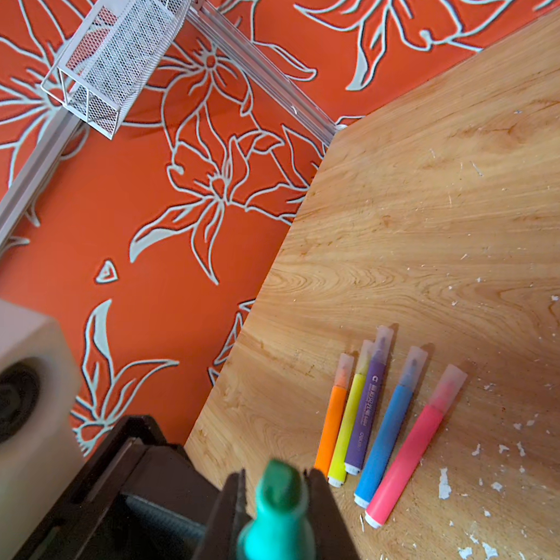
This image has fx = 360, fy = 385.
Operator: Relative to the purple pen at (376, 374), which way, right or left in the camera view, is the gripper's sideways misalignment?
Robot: Left
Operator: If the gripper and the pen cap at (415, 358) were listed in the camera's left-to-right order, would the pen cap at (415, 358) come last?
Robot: Yes
